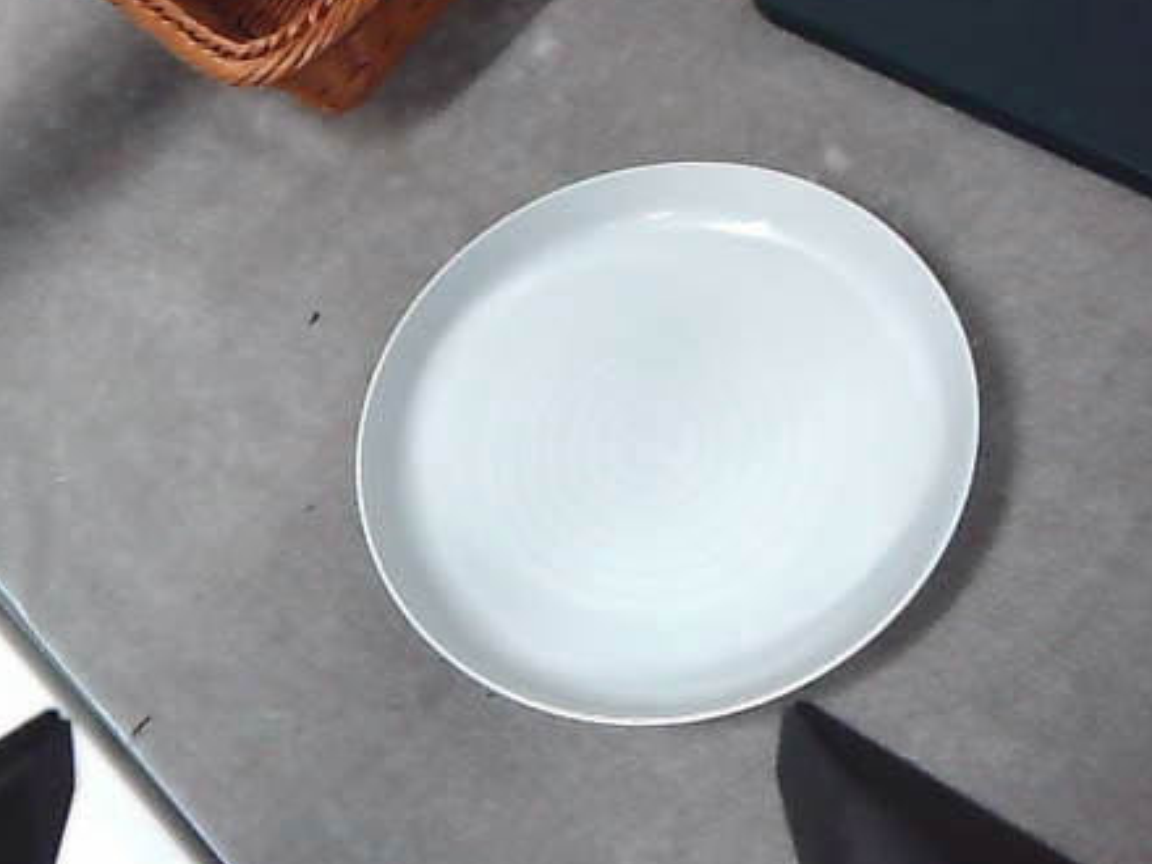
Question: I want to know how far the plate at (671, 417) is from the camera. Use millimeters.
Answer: 369

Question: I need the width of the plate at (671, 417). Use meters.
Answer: 0.183

